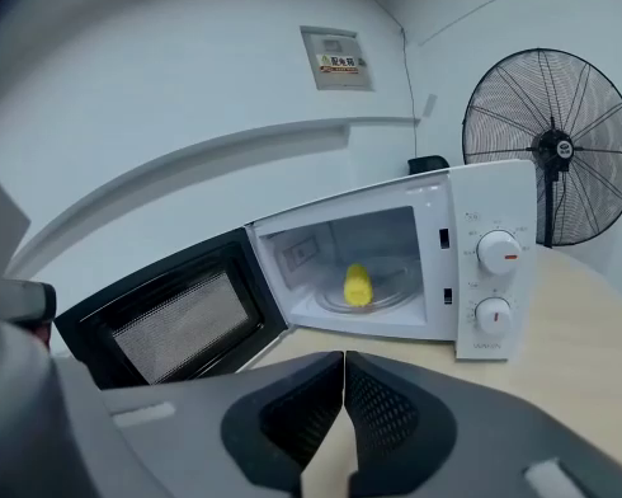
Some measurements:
From the camera's point of view, is the yellow corn cob at x=356, y=283 more than 0.61 meters away? Yes or no?
No
Distance from camera: which is greater, the spot at x=491, y=224 or the white microwave at x=475, y=276?
The white microwave at x=475, y=276
If I'm looking through this camera, how far away is the spot at x=476, y=314? Report lengths in m.
0.154 meters
What's the camera's distance to the spot at x=283, y=238? Report lengths in m.
0.437 meters
The spot at x=456, y=164 — depth? Report lengths in m.
1.102 meters
Tell me the distance from the camera to the spot at x=396, y=333. Report lengths in m.
0.270 meters
Estimate the real-world distance between the white microwave at x=475, y=276 and the spot at x=441, y=250. Report lengths in m.
0.051 meters
Please tell me the depth of the spot at x=467, y=259 as seen from the camera. Report lengths in m.
0.150 meters
